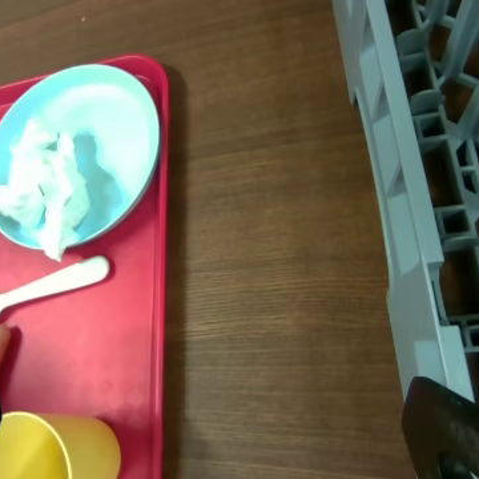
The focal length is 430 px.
What sign is the plate at pixel (89, 101)'s horizontal offset from centre if leftward counts as positive, positive or negative?
positive
Which side, right or left, should the arm veer to avoid clipping the plate at pixel (89, 101)?
right
